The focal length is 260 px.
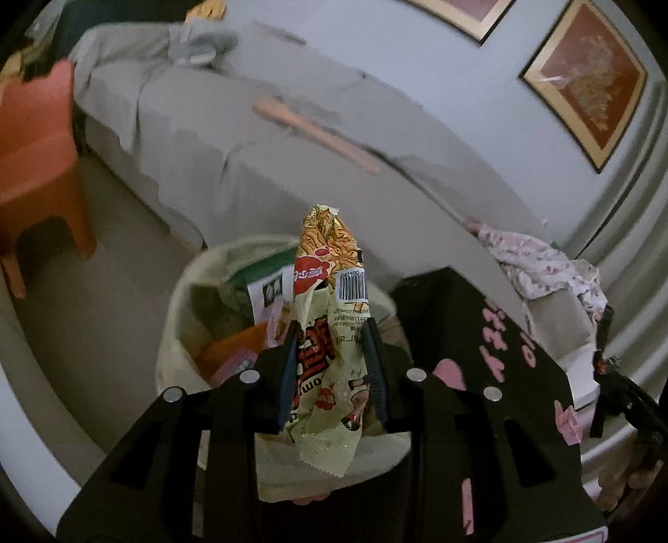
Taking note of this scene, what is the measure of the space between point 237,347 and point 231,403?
0.135 meters

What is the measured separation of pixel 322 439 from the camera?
0.093 meters

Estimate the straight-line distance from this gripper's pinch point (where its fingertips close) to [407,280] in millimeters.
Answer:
394

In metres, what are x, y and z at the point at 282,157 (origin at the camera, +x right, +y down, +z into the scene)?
(-0.116, -0.259, 0.562)

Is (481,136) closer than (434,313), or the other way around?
(434,313)

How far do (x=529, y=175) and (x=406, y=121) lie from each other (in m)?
0.716

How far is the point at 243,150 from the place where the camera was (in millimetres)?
516

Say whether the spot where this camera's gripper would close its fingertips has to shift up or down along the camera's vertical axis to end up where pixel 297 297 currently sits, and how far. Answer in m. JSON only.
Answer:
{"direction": "up", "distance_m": 0.021}

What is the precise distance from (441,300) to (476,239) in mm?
660

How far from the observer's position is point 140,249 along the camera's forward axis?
650 millimetres

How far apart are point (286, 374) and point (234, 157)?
0.529m

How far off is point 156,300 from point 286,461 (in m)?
0.666

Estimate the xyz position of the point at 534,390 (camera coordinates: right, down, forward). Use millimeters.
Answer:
(381, 233, 325)

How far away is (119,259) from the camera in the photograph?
58.7cm

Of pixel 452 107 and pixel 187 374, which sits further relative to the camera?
pixel 452 107

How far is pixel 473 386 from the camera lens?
10.65 inches

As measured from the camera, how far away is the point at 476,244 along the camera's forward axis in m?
0.852

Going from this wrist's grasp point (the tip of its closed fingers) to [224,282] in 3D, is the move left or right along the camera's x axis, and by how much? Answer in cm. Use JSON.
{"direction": "left", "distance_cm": 8.5}

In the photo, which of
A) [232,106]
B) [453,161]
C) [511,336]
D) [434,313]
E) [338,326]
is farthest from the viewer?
[453,161]

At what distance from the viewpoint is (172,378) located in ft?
0.414

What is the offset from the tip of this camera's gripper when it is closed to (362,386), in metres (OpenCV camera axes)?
(0.014, 0.018, -0.026)

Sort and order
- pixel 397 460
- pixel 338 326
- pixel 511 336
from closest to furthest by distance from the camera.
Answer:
pixel 338 326 < pixel 397 460 < pixel 511 336

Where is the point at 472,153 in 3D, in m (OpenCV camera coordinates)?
(0.565, -0.451, 0.843)

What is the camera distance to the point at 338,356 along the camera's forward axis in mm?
108

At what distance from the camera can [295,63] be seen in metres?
0.846

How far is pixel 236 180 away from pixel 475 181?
0.885 meters
